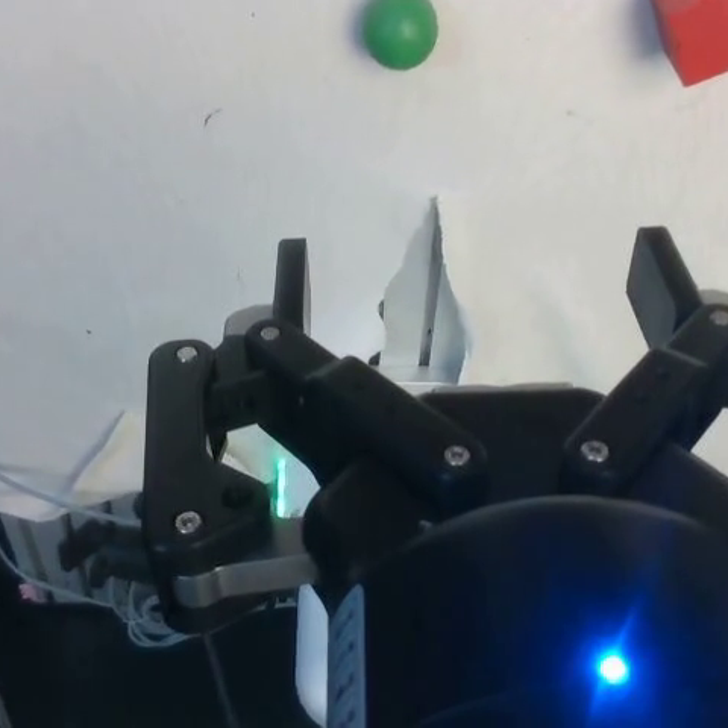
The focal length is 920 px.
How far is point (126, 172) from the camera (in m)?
0.61
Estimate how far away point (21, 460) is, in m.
0.82
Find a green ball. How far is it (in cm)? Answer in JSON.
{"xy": [399, 31], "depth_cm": 50.7}
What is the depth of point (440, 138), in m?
0.60
